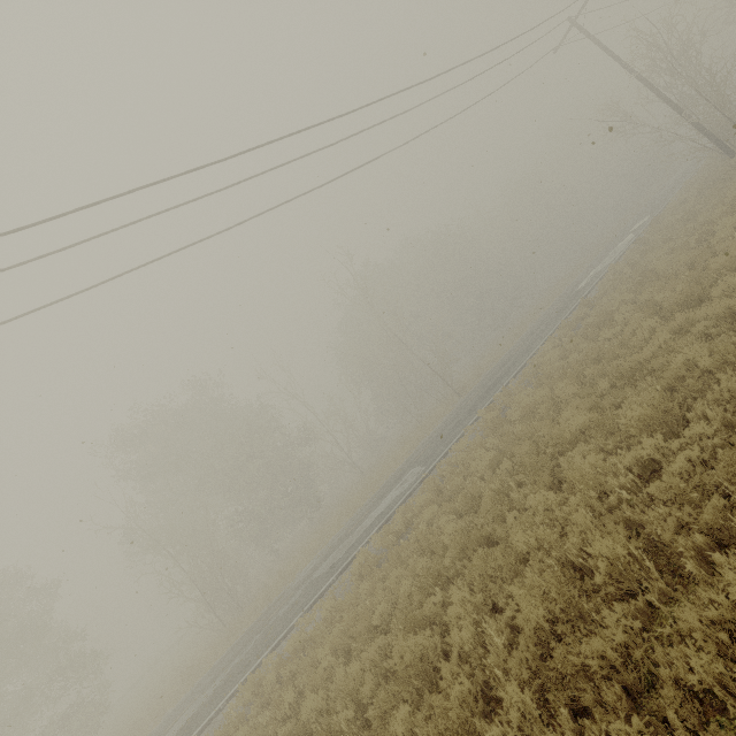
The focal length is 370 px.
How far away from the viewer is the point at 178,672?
78.5 ft

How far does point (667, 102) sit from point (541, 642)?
27650mm

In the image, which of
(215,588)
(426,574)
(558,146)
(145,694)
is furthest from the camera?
(558,146)

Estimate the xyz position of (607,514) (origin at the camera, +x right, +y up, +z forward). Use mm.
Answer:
(3517, -2151, 5398)

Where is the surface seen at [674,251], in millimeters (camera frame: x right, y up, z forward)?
(10664, 4061, 12805)

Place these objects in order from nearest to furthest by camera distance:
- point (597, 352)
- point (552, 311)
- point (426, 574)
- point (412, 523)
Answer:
point (426, 574) < point (597, 352) < point (412, 523) < point (552, 311)

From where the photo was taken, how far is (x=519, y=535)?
239 inches

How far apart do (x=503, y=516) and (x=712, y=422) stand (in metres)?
4.14

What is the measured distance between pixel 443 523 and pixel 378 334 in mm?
25190

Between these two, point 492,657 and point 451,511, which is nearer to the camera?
point 492,657

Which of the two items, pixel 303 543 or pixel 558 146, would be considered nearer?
pixel 303 543

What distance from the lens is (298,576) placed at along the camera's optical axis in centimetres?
1945

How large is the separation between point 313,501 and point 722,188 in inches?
1257

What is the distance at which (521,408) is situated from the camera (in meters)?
12.4

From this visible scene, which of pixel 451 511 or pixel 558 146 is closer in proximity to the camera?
pixel 451 511

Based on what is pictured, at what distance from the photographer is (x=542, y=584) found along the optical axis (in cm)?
539

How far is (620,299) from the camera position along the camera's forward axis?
44.8 feet

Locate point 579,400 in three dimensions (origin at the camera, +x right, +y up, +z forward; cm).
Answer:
(528, -82, 921)

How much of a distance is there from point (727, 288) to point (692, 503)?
618 cm

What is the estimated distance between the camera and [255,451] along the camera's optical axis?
30.4m

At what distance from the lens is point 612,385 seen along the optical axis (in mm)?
9305
